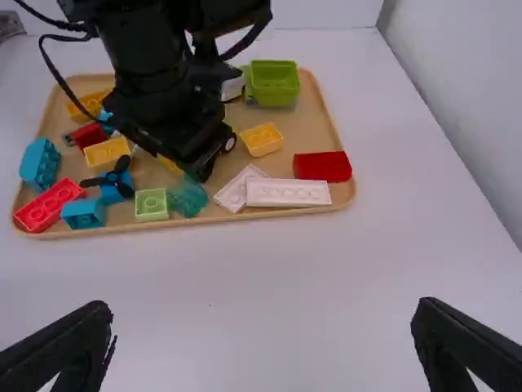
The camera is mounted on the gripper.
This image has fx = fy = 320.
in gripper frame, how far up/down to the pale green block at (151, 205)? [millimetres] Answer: Down 80 millimetres.
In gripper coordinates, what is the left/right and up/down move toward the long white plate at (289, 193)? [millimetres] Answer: Right 28 millimetres, down 78 millimetres.
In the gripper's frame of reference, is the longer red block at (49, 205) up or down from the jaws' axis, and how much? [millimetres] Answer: Down 81 millimetres.
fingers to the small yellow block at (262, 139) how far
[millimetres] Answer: 323 millimetres.
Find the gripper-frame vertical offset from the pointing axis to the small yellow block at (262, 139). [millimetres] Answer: Down 34 millimetres.
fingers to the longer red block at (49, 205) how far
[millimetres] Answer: 336 millimetres.
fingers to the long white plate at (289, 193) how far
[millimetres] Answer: 270 millimetres.
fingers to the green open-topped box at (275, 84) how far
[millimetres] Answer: 420 millimetres.
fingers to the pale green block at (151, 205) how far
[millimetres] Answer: 272 millimetres.
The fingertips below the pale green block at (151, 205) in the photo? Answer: Yes.
